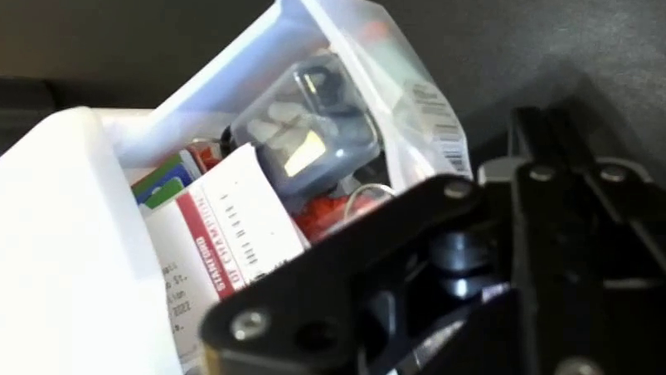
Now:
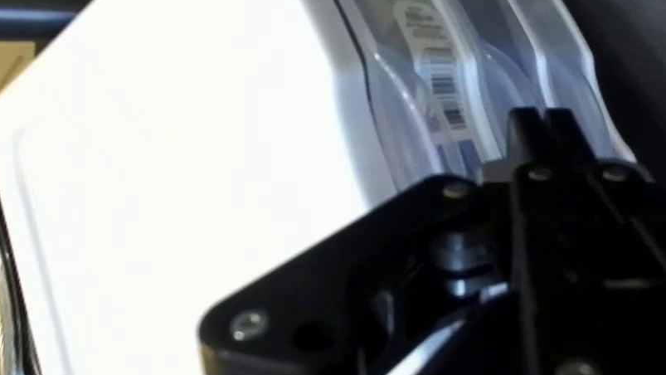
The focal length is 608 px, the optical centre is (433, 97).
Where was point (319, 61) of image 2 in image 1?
[133, 278]
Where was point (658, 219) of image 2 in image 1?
on the gripper
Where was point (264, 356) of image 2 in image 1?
on the gripper
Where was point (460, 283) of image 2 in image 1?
moved
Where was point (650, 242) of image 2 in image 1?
on the gripper
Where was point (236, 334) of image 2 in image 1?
on the gripper
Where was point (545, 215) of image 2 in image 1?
on the gripper
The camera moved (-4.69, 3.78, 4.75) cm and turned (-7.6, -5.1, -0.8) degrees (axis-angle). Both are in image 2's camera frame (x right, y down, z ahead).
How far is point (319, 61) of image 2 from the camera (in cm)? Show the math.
Same point in image 1: (133, 278)
Lens distortion: small
Without the rotation = (133, 278) rotated by (7.6, 5.1, 0.8) degrees = (203, 184)
Disparity in y = 184 - 61 = 123 px
Pixels from centre = 184 - 97 = 87 px
Depth = (focal length × move down - pixels from centre × move ahead) / disparity = (608 × 3.78 - 87 × 4.75) / 123 = (2298.24 - 413.25) / 123 = 1884.99 / 123 = 15.3 cm
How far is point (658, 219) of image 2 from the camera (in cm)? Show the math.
Same point in image 1: it moves with the camera, so can't triangulate
Depth by eye ≈ 10.5 cm
